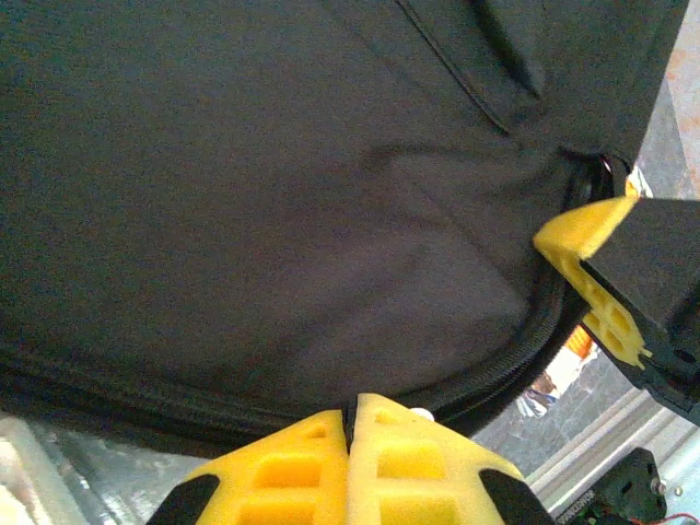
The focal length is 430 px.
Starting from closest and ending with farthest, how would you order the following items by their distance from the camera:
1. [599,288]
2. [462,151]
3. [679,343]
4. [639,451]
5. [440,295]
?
[679,343]
[599,288]
[440,295]
[462,151]
[639,451]

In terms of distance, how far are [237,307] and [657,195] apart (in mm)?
430

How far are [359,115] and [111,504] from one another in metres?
0.216

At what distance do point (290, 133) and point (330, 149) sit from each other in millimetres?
20

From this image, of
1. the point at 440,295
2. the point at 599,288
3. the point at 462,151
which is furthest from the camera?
the point at 462,151

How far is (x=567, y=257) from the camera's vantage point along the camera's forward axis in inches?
6.61

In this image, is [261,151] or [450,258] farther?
[450,258]

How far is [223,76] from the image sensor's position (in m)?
0.168

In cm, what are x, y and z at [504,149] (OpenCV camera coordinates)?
(8.9, -6.4, 23.8)

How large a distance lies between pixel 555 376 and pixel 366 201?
227 mm

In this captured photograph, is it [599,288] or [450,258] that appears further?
[450,258]

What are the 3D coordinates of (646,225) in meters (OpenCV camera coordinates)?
(0.109, -0.014, 0.154)

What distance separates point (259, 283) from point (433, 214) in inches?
3.51

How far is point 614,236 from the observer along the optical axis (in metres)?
0.156

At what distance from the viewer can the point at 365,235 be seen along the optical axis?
0.644 ft

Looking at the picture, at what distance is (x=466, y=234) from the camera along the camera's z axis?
20.9 cm

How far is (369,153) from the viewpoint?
0.204 meters

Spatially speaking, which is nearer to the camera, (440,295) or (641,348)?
(641,348)

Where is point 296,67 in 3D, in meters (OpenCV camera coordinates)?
(-0.021, -0.084, 0.184)

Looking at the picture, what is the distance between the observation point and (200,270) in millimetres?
173

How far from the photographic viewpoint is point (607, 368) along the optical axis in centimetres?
37.6

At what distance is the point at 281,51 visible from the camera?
0.589 ft

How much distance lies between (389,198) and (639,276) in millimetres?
104
